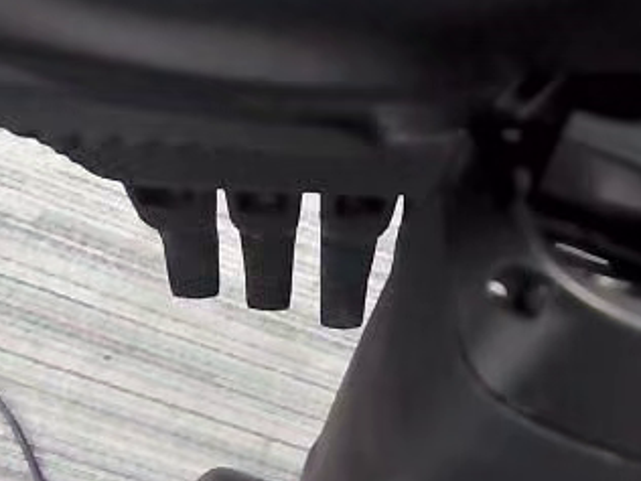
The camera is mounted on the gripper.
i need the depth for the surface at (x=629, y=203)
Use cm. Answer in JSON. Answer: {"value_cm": 5.7}
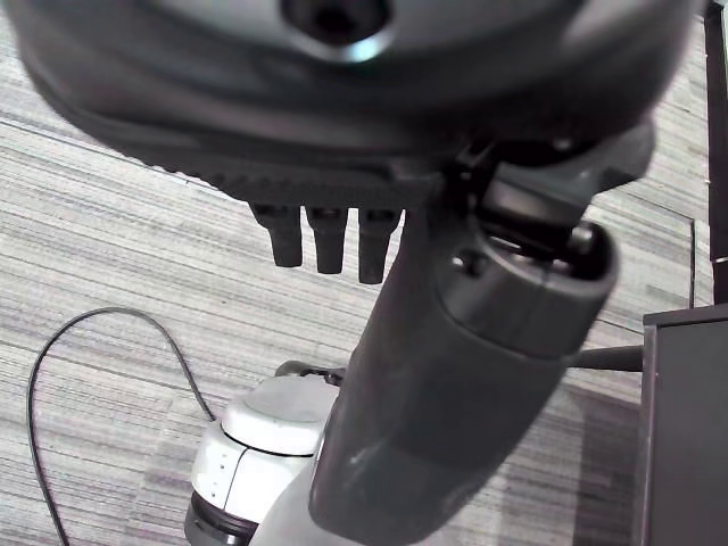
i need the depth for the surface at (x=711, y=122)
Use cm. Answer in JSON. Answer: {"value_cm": 86.0}
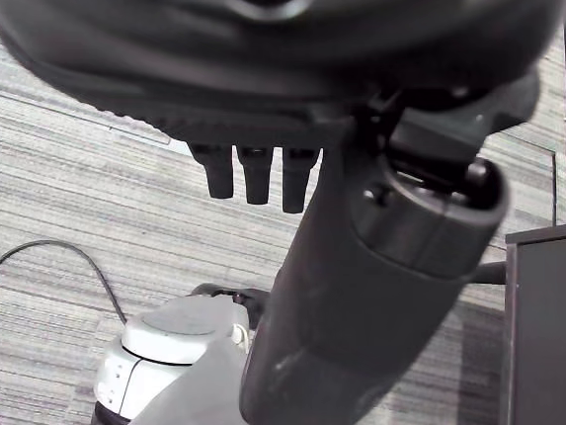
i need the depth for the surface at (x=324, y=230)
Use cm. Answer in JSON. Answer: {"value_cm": 7.0}
